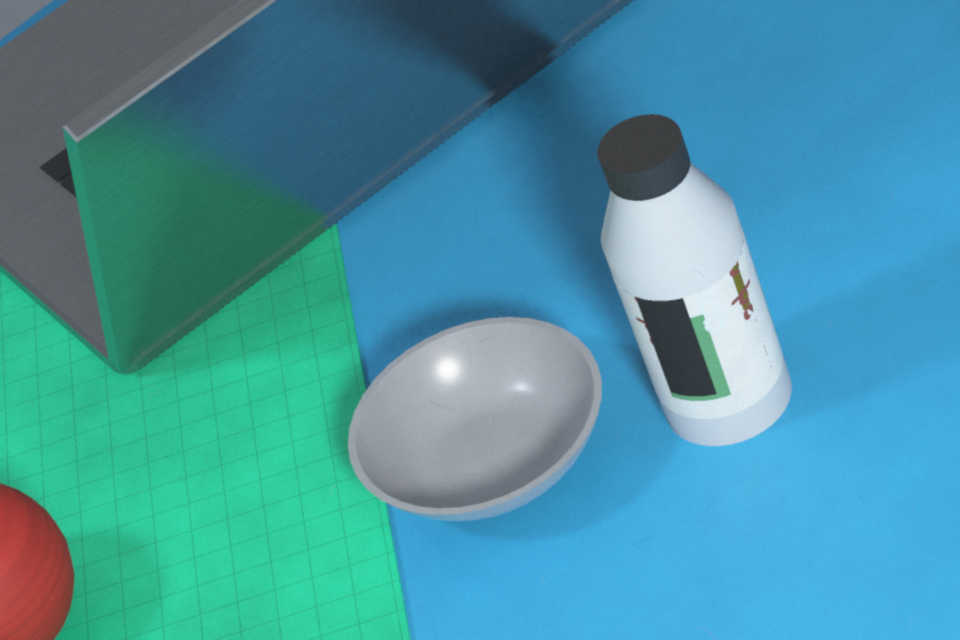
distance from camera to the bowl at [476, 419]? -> roughly 110.6 cm
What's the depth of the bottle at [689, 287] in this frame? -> roughly 100.8 cm
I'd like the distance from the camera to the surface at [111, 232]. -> roughly 106.0 cm
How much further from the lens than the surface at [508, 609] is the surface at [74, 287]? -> roughly 18.1 cm
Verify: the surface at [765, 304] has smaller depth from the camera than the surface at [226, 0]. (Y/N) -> Y
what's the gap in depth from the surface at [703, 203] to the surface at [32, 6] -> roughly 172.3 cm
